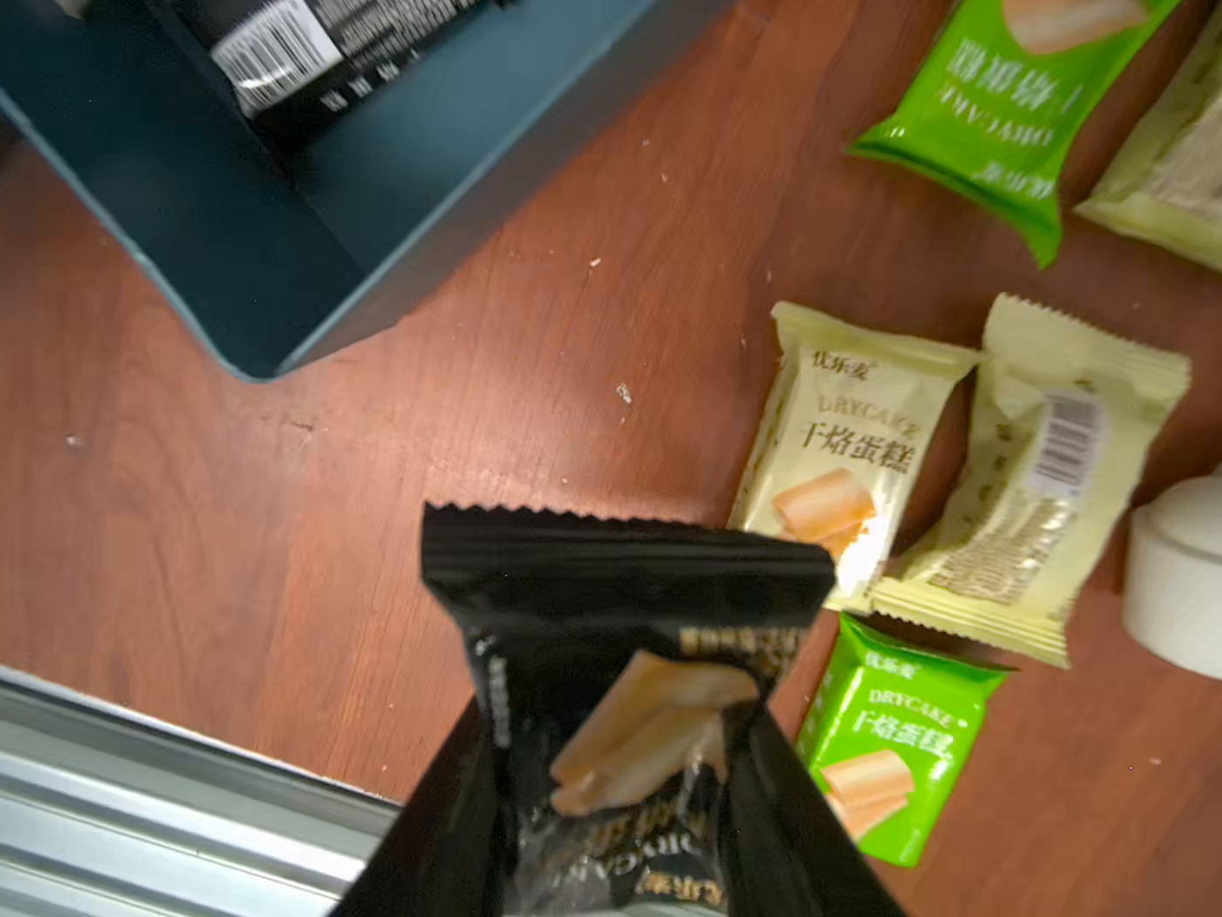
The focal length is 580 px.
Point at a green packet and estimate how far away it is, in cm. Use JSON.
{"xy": [893, 719], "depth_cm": 17.0}
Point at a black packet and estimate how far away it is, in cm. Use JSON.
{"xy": [500, 854], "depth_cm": 7.2}
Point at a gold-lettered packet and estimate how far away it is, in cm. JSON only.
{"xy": [1078, 393], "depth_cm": 14.3}
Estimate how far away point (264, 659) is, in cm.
19.7
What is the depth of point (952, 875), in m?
0.202
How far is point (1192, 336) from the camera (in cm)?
15.9
